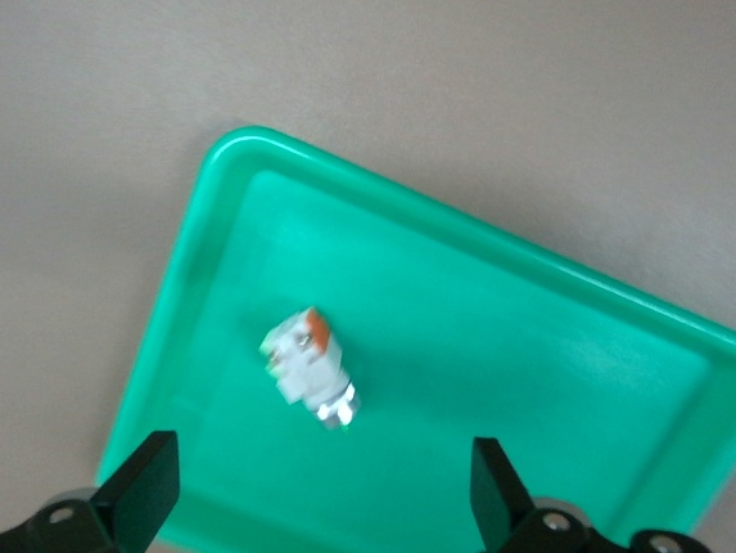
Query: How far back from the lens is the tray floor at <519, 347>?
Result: 11.6 in from the camera.
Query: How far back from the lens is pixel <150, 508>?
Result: 5.1 in from the camera.
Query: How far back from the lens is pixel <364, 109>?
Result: 10.4 in from the camera.
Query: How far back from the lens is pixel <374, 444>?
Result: 12.2 in from the camera.
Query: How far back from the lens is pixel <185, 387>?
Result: 11.8 in from the camera.
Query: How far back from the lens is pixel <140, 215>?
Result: 10.8 in from the camera.
